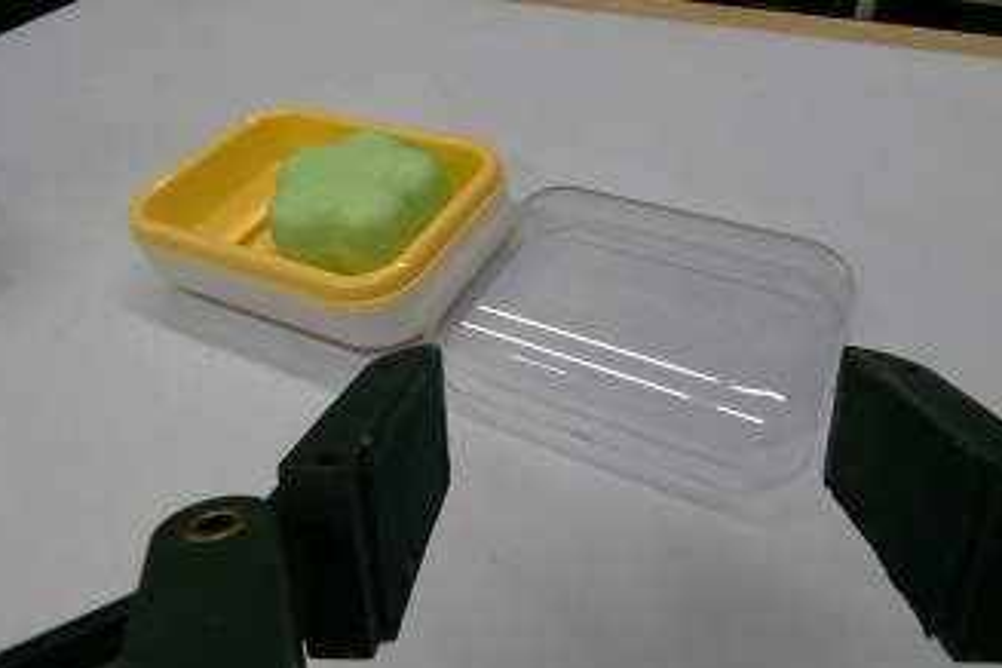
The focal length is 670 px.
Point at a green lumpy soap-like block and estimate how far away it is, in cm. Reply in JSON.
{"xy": [363, 191], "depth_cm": 22.9}
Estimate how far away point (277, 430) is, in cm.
22.1
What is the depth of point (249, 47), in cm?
42.7
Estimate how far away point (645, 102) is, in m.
0.345
